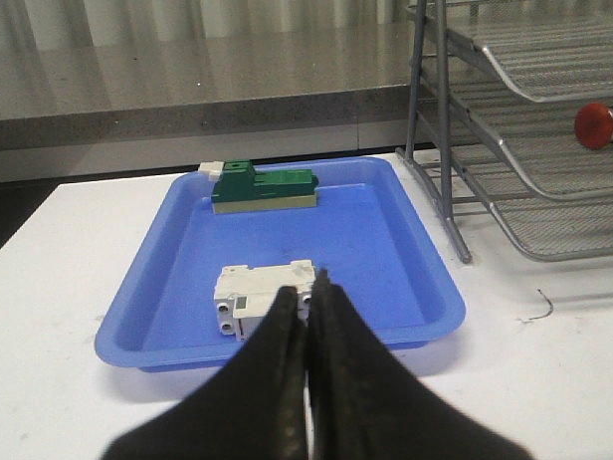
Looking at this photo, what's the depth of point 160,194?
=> Around 62.3 centimeters
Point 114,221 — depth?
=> Around 56.7 centimeters
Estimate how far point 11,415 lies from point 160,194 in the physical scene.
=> Around 33.6 centimeters
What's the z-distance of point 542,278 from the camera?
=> Around 41.4 centimeters
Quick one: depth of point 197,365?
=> Around 33.6 centimeters
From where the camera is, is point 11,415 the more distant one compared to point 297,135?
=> No
